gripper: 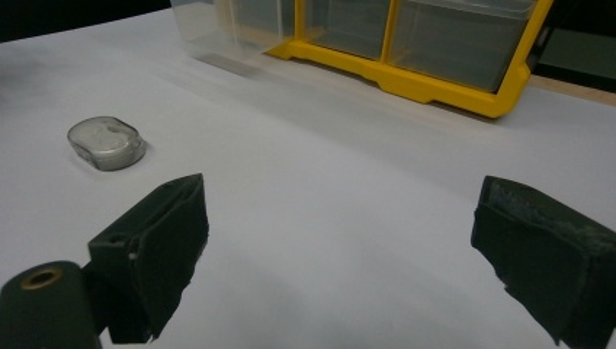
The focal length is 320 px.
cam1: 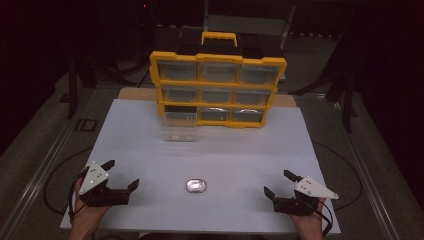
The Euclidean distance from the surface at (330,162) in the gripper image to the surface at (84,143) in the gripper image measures 19.3 centimetres.
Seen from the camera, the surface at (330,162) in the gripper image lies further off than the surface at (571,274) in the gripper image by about 19.3 centimetres.
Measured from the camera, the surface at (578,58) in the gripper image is 64.2 centimetres away.
